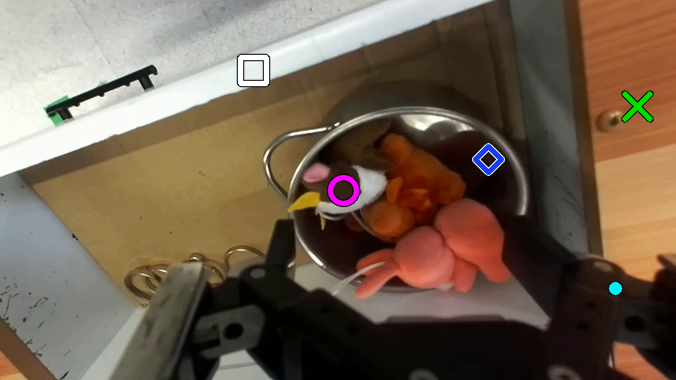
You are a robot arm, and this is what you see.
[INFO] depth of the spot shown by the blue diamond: 212 millimeters.
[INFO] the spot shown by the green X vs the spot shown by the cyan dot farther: The spot shown by the green X.
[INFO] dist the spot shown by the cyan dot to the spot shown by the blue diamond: 122 millimeters.
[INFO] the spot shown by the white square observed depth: 150 millimeters.
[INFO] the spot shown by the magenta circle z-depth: 197 millimeters.
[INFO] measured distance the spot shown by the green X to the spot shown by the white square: 133 millimeters.
